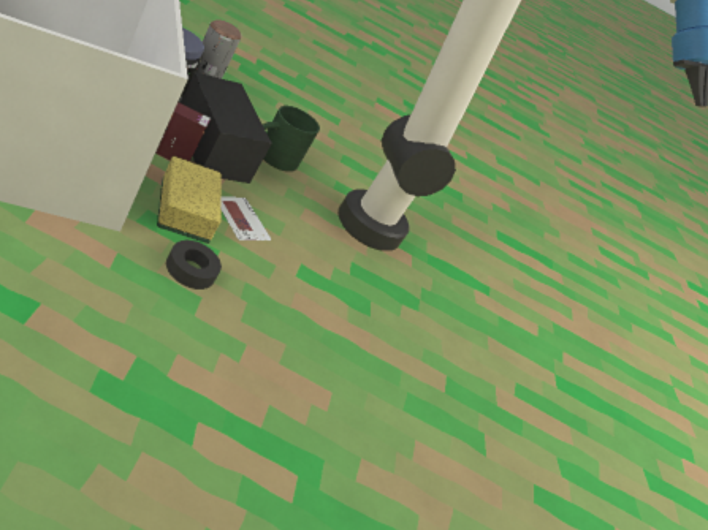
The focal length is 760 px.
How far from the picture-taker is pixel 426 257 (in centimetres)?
119.2

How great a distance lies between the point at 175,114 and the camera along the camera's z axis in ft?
3.243

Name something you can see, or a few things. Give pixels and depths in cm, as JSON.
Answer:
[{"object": "card", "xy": [243, 219], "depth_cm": 101.7}, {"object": "mug", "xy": [290, 138], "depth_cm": 113.0}, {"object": "sponge", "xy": [190, 200], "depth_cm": 92.0}]

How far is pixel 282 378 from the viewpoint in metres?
0.838

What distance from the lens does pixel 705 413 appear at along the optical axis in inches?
49.72

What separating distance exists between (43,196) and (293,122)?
0.479 m

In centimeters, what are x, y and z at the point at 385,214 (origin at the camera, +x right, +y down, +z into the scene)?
(4.4, -7.5, 111.6)

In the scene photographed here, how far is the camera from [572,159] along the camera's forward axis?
189.0 cm

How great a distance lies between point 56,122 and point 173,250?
20.2 centimetres

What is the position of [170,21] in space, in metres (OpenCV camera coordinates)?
(-0.223, -0.297, 0.879)

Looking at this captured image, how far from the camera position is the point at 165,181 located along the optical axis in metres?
0.958

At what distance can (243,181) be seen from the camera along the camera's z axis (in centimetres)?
108.2

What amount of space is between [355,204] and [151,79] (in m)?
0.447

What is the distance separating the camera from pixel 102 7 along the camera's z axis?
106.5 centimetres
